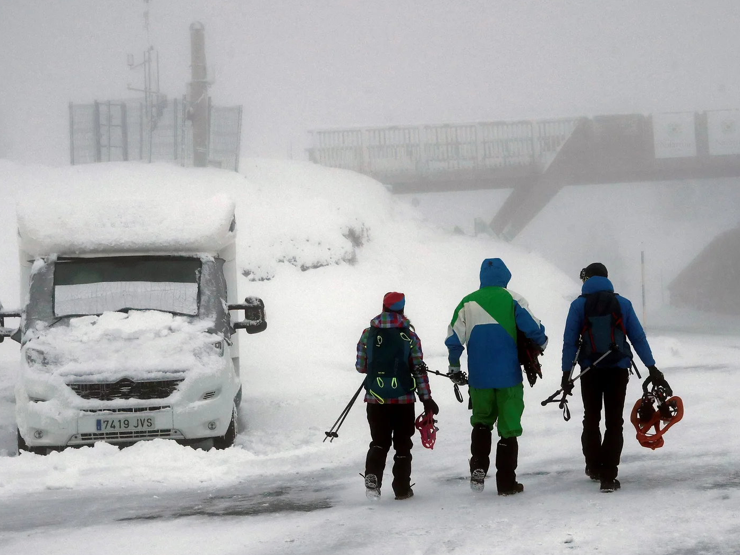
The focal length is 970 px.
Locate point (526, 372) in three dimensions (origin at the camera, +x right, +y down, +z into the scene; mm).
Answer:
(1160, 700, 7092)

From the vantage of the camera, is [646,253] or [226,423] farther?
[646,253]

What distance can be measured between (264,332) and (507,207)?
20.9 m

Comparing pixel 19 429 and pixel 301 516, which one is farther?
pixel 19 429

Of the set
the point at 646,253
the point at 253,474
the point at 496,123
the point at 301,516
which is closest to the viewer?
the point at 301,516

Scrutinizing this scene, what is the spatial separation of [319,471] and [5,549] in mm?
3415

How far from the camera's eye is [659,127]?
37675 millimetres

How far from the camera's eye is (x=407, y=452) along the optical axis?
23.5 ft

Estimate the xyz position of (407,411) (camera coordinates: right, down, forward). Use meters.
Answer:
(0.28, 0.99, 7.12)

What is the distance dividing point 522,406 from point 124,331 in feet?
14.6

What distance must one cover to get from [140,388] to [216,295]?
162 centimetres

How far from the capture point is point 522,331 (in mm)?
7058

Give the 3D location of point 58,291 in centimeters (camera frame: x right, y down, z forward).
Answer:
(-326, 14, 1031)

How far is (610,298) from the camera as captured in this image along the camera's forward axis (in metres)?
7.09

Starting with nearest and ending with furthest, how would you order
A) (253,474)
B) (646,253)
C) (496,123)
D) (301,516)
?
(301,516) < (253,474) < (496,123) < (646,253)

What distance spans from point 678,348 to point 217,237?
1141 centimetres

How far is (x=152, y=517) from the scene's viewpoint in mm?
6706

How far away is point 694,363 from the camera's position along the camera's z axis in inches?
668

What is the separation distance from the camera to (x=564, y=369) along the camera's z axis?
726 cm

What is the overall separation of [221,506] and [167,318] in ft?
11.2

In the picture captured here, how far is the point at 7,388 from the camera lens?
44.8 ft

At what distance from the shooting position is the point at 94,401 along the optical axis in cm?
933

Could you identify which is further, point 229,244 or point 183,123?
point 183,123
